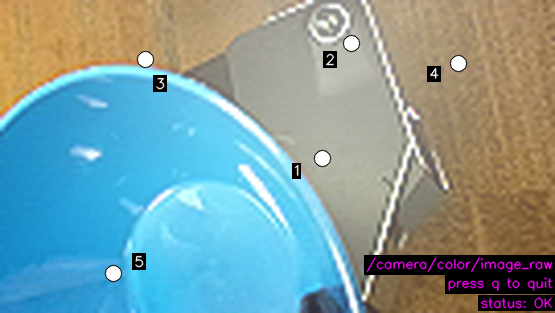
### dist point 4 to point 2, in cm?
28.3

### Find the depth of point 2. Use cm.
51.1

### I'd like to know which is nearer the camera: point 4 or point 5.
point 5

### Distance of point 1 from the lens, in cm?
51.2

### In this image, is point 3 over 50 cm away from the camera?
Yes

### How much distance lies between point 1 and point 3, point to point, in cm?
69.7

